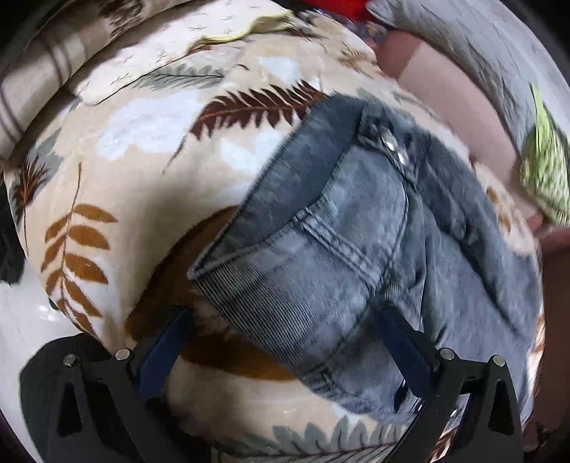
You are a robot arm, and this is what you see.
Prompt: Judge whether the surface at (343, 387) lies more than 4 centimeters away from the camera. Write 1 for yes and 0 for no.
Response: 1

Prompt: Give me the range from the camera to the surface at (100, 247). Give it in centimetres. A rough figure will do. Reply in plain English.
Response: Roughly 10 centimeters from the viewpoint.

Prompt: Can you tell me whether the surface at (387, 296) or the surface at (355, 76) is closer to the camera? Reply in plain English.
Response: The surface at (387, 296) is closer to the camera.

Prompt: Work out how far the surface at (356, 374) is from the camera's viewpoint. Give it in centimetres. A rough figure will do. Reply in plain English.
Response: It's about 10 centimeters away.

Prompt: How much is the distance from the surface at (100, 247) to the surface at (343, 387) (centimetres)? A rough figure will do. Reply in plain English.
Response: They're about 17 centimeters apart.

